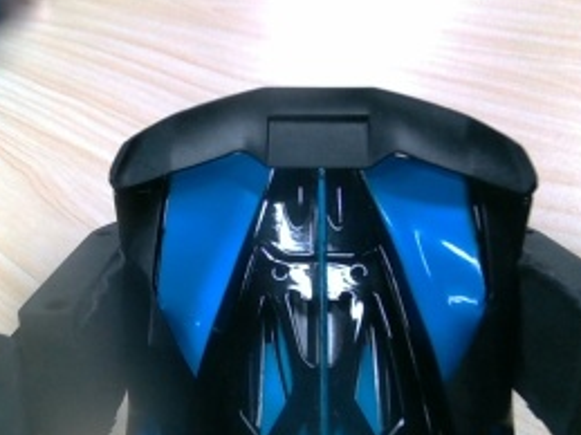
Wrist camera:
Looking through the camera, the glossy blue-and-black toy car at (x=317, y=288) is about 7.6 cm away.
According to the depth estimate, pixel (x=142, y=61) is 27.2 cm from the camera.
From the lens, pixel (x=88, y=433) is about 6.7 cm away.
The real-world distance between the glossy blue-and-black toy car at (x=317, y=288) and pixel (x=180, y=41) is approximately 24.3 cm.
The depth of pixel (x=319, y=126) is 7.4 cm.
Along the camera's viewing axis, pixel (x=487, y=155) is 7.3 cm out.
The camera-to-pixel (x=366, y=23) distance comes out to 26.5 cm.
